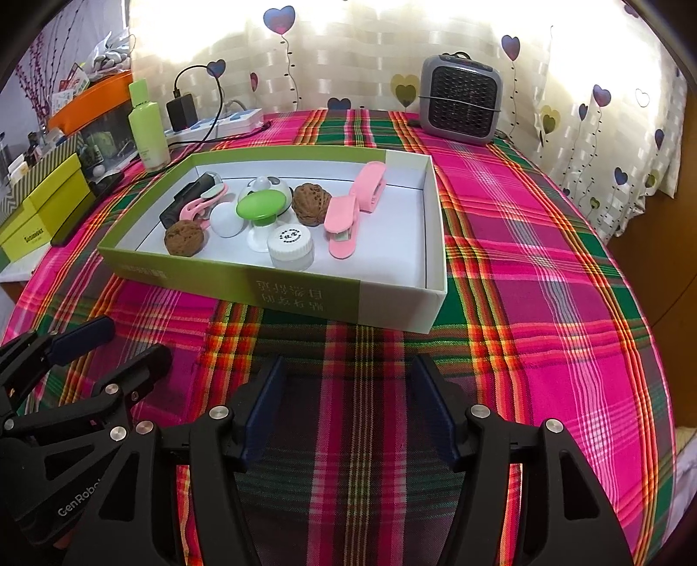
The point at (519, 176) appears at a camera distance of 268mm.
The camera sees the point at (226, 165) at a depth of 230mm.
For the point at (255, 135) versus the point at (448, 159), the deeper object is the point at (255, 135).
The distance between the camera and the point at (425, 323) comes out to 127mm.
The camera sees the point at (566, 271) at a depth of 163mm.
Along the camera's viewing axis, the point at (492, 304) is 145mm out.
